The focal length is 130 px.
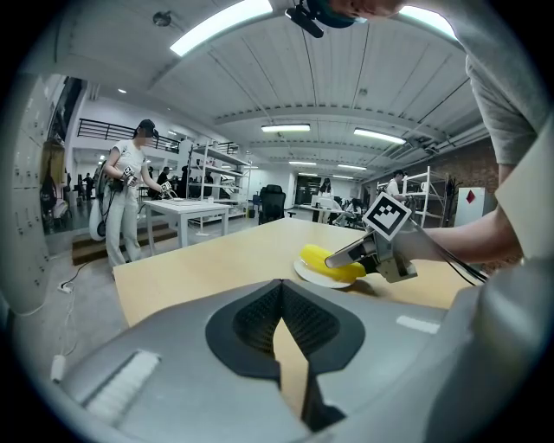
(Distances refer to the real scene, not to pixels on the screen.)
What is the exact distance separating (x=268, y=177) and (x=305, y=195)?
163.8 centimetres

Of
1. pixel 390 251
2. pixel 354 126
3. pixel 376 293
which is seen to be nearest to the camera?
pixel 390 251

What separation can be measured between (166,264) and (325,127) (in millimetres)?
3858

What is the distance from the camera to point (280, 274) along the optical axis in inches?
11.27

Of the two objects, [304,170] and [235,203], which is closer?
[235,203]

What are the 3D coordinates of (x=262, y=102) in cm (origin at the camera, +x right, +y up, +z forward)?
(-33.1, 235.7, 215.4)

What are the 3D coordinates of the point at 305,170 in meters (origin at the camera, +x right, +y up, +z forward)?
(1.033, 1.858, 4.907)

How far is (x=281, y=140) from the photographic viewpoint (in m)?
4.075

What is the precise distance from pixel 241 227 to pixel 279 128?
2.550 m

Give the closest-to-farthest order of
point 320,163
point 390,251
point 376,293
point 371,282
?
point 390,251
point 376,293
point 371,282
point 320,163

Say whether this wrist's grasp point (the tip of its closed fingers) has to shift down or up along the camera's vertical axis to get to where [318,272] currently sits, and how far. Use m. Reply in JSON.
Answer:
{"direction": "down", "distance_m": 0.075}

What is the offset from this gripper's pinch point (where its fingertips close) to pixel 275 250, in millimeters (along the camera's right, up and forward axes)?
(-18, -55, 304)

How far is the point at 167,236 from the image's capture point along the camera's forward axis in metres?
1.833

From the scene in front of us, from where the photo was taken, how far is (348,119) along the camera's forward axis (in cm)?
232.2

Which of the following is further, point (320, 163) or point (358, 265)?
point (320, 163)

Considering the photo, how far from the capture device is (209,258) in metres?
0.301

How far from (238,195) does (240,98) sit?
100.12 inches

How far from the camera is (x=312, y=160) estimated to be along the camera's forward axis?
15.668 ft

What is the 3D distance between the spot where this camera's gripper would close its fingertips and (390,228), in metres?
0.176

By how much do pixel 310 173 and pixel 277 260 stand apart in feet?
16.496

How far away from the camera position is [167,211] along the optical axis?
0.816 metres

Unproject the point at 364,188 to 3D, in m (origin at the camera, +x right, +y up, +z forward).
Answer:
(3.350, 1.129, 4.486)

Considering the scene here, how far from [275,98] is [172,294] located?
3.058 m

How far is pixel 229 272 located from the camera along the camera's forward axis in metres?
0.264

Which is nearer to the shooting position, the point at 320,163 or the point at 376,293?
the point at 376,293

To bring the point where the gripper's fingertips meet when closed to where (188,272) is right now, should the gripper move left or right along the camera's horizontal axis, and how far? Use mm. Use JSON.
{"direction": "left", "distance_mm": 200}

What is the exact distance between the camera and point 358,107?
5.985ft
